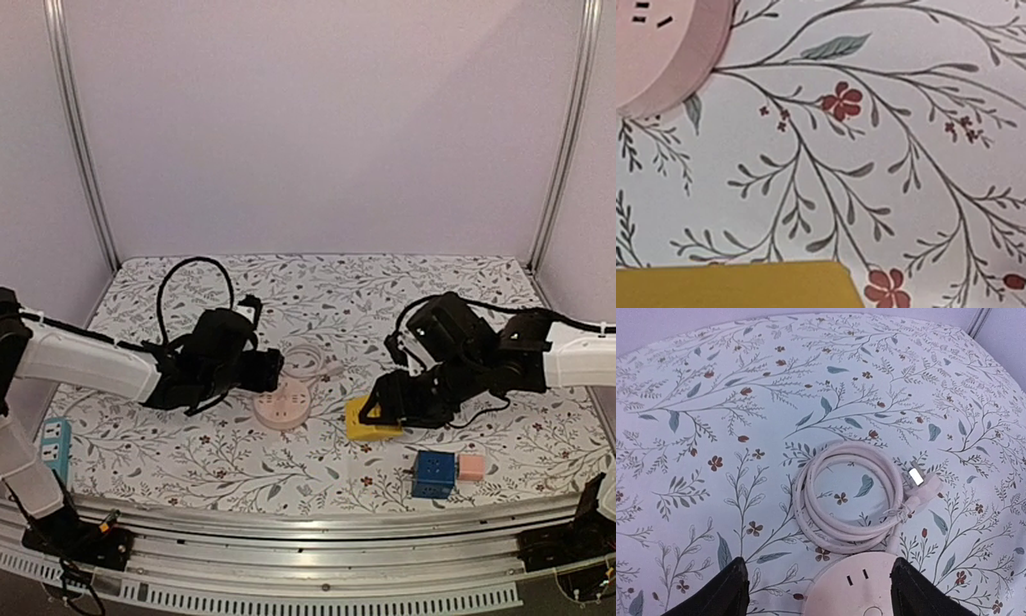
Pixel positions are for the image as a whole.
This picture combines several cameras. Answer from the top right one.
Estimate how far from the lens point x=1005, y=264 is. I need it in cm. roughly 17.8 centimetres
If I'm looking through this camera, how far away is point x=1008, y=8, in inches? roughly 7.2 inches
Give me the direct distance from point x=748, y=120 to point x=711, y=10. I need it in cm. roughly 4.9 centimetres
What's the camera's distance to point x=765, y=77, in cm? roughly 21.6 centimetres
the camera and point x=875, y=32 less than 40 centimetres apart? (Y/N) Y
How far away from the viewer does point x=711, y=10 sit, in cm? roughly 20.8 centimetres
